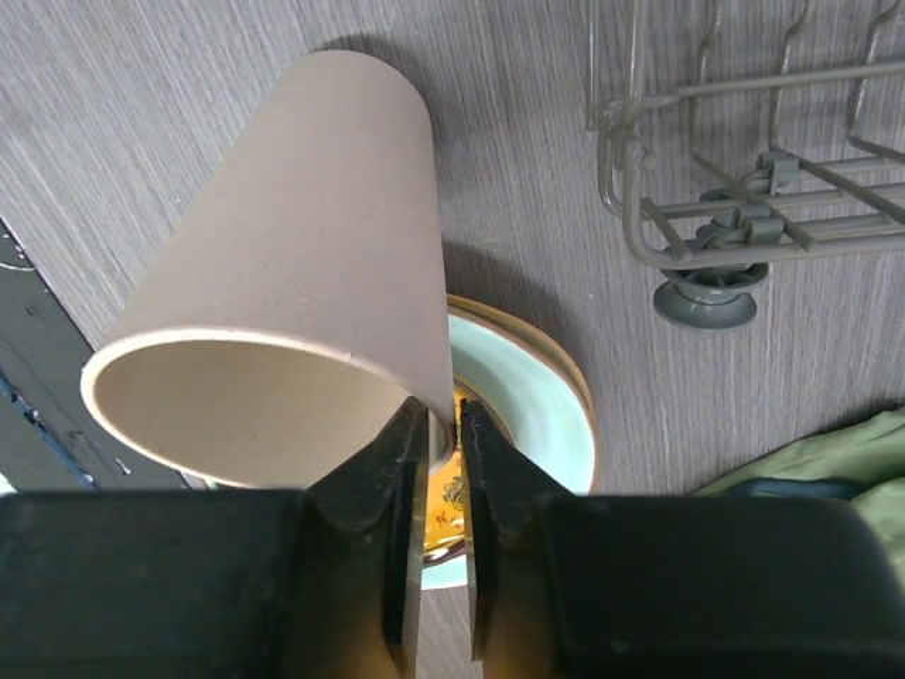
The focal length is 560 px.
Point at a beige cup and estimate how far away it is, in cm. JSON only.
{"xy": [284, 324], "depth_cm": 10.1}
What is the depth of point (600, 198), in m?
0.231
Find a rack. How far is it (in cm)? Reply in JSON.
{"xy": [714, 268], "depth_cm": 15.3}
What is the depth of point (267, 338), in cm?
10.0
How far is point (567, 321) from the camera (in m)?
0.264
